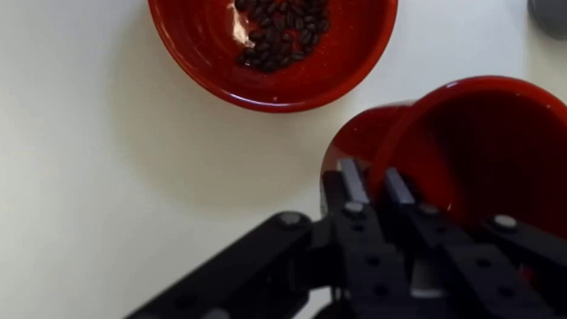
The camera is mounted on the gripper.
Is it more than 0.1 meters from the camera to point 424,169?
Yep

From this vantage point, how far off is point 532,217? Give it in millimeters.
I'd estimate 188 millimeters.

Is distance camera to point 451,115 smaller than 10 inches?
Yep

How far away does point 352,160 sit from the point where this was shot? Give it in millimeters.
The camera is 165 millimeters from point 352,160.

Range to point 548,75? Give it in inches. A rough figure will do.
I'd say 15 inches.

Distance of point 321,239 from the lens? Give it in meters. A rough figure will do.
Somewhere near 0.12 meters.

